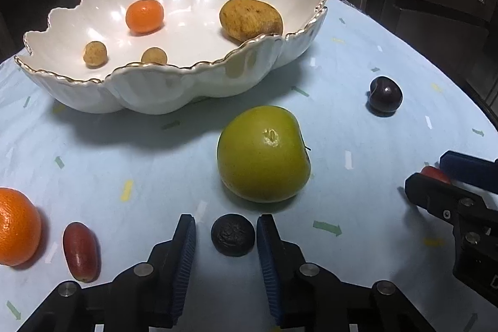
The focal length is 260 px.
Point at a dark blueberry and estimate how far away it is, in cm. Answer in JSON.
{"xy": [232, 233], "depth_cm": 11.7}
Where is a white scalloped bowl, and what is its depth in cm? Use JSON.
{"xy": [206, 64], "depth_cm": 12.0}
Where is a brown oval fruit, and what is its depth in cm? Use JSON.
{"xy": [80, 248], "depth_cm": 11.0}
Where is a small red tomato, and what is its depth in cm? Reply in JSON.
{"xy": [143, 13], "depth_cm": 23.9}
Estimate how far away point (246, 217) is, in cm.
13.1
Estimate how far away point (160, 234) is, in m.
0.128
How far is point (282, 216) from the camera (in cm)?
13.0
